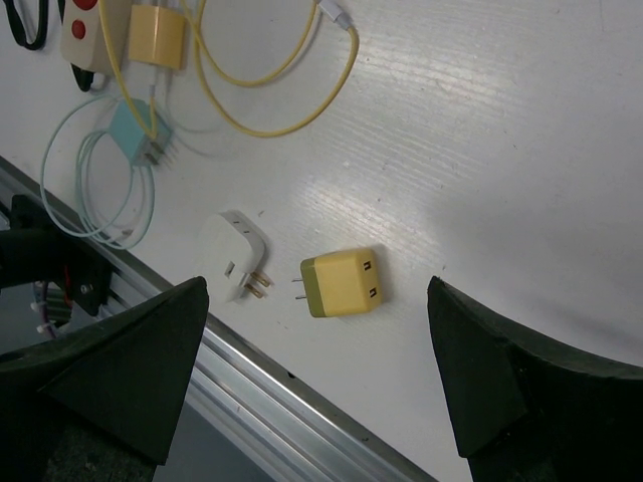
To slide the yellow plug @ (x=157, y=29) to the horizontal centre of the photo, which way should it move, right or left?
right
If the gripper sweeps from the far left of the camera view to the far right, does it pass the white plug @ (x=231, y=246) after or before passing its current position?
before
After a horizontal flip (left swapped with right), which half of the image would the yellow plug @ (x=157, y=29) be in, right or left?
right
